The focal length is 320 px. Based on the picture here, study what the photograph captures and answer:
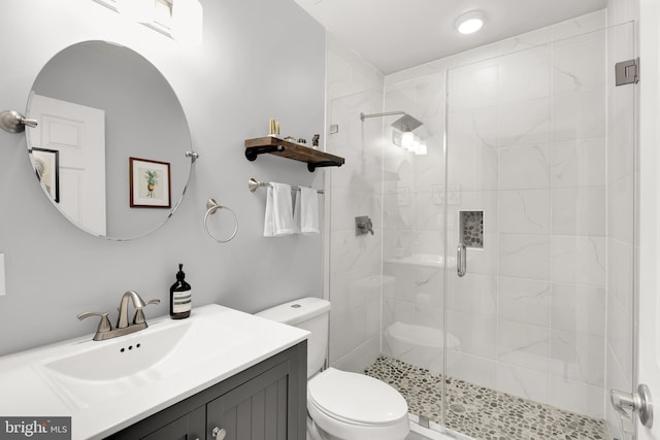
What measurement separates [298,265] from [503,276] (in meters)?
1.29

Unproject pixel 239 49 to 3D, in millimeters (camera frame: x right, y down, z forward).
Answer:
(-404, -762, 1422)

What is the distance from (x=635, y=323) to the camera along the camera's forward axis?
1.22 m

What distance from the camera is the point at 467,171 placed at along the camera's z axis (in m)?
2.01

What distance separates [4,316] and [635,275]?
2101 millimetres

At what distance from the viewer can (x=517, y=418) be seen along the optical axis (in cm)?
179

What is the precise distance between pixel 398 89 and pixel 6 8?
1.85 m

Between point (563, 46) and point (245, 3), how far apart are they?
5.69 ft

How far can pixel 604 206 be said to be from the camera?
171 cm

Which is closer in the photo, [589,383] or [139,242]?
[139,242]

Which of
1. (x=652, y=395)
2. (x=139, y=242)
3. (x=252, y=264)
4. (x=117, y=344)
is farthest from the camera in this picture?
(x=252, y=264)

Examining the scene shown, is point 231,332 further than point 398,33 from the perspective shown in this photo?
No

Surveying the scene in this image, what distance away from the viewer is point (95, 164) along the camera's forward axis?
979 millimetres

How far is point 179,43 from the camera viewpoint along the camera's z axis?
1188 mm

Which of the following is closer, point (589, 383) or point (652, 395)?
point (652, 395)

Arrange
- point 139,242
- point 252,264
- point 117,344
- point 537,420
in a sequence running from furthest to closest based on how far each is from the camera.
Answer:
point 537,420 > point 252,264 > point 139,242 > point 117,344

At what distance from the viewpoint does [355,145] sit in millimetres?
2104

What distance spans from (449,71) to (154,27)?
5.16ft

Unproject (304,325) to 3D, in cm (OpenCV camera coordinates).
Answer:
(-12, 50, 152)

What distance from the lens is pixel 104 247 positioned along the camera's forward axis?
39.8 inches

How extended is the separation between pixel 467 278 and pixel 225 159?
163 centimetres

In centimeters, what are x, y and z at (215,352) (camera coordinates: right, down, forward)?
(-36, 42, 100)

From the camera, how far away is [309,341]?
1.54 meters
